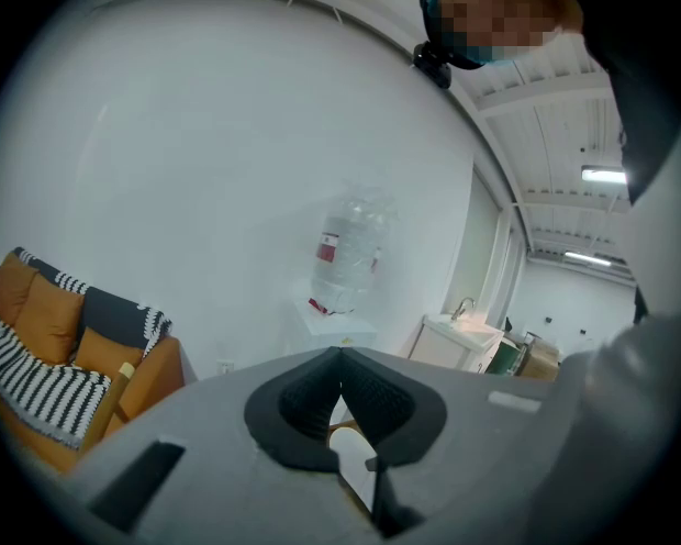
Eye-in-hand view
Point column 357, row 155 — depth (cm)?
73.8 cm.

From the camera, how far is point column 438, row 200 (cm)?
Close to 105.2 cm.

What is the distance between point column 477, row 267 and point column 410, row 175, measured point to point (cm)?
My estimate is 191.1 cm.

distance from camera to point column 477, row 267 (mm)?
The camera is 1958 mm from point column 477, row 267.

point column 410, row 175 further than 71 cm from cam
Yes.

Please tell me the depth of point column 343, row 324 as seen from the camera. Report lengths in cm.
Point column 343, row 324 sits about 61.7 cm away.

